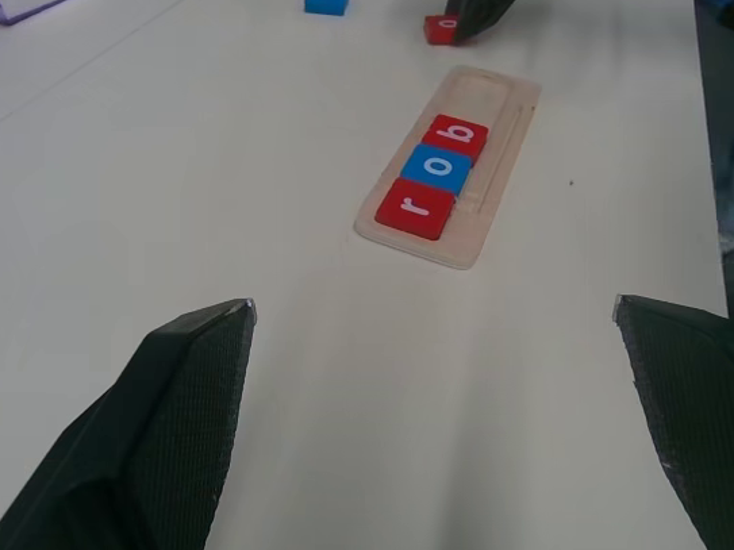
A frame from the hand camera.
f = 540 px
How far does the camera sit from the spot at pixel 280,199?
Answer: Roughly 0.281m from the viewpoint.
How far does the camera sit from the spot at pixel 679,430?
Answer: Roughly 0.080m from the viewpoint.
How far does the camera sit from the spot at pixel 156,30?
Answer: Roughly 0.409m from the viewpoint.
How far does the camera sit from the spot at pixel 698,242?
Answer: Roughly 0.267m from the viewpoint.
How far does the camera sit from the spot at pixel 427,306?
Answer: Roughly 0.236m from the viewpoint.
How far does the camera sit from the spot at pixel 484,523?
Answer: Roughly 0.177m from the viewpoint.
